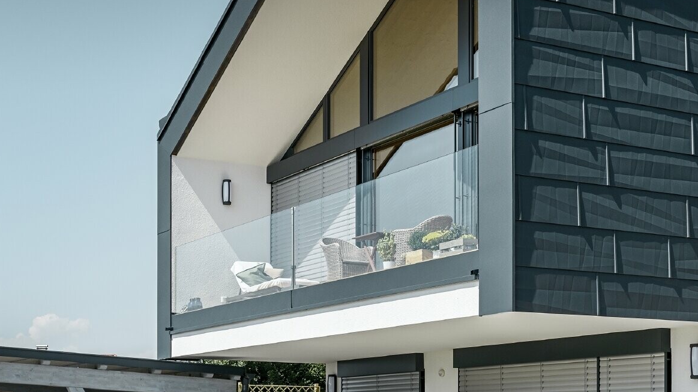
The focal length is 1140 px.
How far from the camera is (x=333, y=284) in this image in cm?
1271

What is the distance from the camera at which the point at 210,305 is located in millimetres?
15360

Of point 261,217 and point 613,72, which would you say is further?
point 261,217

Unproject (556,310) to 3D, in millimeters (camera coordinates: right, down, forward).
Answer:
(1923, 1062, 10417)

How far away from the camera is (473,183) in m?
10.9

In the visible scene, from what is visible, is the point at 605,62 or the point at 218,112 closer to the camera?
the point at 605,62

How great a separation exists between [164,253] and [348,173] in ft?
10.1

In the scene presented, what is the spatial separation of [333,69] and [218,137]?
2043 mm

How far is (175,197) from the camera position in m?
16.8

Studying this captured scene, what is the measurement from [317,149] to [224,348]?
3.10 m

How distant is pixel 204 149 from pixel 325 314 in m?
4.84

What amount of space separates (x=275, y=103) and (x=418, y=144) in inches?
114

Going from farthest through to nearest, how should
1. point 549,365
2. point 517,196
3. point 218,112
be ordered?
point 218,112
point 549,365
point 517,196

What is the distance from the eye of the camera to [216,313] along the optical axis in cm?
1516

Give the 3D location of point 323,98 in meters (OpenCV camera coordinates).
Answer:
(-0.36, -1.41, 16.50)

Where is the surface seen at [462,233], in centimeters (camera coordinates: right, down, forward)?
(110, 36, 1096)

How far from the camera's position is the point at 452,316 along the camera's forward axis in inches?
432

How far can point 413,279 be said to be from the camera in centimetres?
1145

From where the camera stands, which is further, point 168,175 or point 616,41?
point 168,175

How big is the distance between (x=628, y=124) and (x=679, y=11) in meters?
1.40

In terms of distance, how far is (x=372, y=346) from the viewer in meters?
14.8

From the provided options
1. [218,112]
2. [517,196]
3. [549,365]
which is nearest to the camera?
[517,196]

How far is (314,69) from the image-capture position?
16107mm
